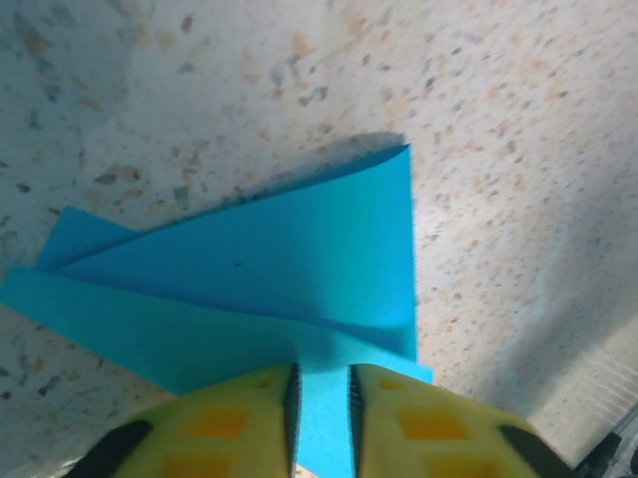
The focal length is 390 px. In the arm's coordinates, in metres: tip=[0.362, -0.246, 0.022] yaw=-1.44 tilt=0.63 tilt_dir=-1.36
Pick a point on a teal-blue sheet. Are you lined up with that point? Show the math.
Teal-blue sheet: at (297, 276)
Going straight down, the gripper lands at: (309, 365)
Error right in the image: about -0.003 m
Error up in the image: about 0.027 m
Image right, in the arm's axes = (cos(yaw), sin(yaw)) = (cos(-1.44), sin(-1.44)) = (0.130, -0.991)
Image up, in the arm's axes = (-sin(yaw), cos(yaw)) = (0.991, 0.130)
Move = error right * image right + error up * image up = -0.003 * (0.130, -0.991) + 0.027 * (0.991, 0.130) = (0.026, 0.006) m
Target = tip + move = (0.362, -0.246) + (0.026, 0.006) = (0.388, -0.240) m
Length of the move = sqrt(0.026^2 + 0.006^2) = 0.027 m
Lined up (within 0.02 m)? 0.027 >= 0.02, so no
